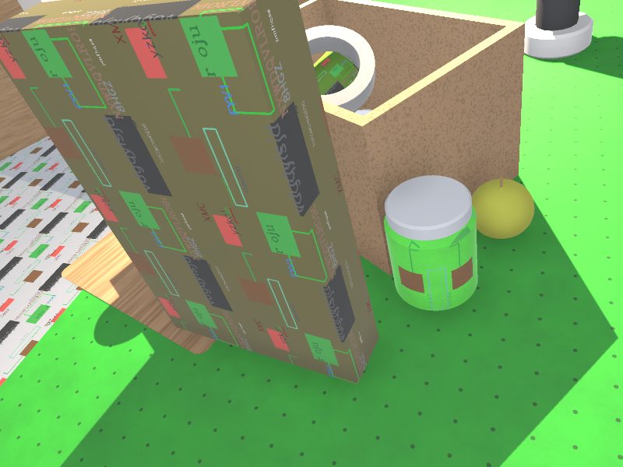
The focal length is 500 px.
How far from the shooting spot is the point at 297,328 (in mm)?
392

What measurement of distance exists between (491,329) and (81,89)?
1.175 feet

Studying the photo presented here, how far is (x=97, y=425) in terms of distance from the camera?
1.459 ft

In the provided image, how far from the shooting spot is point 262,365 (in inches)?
17.77

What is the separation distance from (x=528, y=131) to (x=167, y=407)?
51.6 centimetres

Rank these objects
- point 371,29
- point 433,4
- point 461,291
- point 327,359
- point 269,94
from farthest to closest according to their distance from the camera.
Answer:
point 433,4 > point 371,29 > point 461,291 > point 327,359 > point 269,94

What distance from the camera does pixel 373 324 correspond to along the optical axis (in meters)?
0.424

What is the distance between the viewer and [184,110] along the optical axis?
27.7cm

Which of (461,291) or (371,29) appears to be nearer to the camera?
(461,291)

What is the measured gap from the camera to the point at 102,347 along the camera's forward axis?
0.514m

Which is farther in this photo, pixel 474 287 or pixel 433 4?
pixel 433 4

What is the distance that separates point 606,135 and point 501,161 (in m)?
0.154

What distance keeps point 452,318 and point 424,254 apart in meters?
0.080

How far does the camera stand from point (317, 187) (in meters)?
0.303

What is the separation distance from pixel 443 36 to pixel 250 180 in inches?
13.23

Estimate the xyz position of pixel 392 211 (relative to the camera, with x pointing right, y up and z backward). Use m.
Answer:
(0.066, 0.018, -0.407)

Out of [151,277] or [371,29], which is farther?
[371,29]

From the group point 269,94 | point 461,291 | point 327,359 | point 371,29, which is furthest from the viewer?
point 371,29

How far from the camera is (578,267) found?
450mm

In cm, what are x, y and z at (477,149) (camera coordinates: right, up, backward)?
(16.3, 8.3, -49.1)

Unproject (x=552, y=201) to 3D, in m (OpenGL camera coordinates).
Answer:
(0.250, 0.033, -0.518)

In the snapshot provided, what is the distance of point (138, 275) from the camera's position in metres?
0.586

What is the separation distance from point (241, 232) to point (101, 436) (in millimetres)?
245
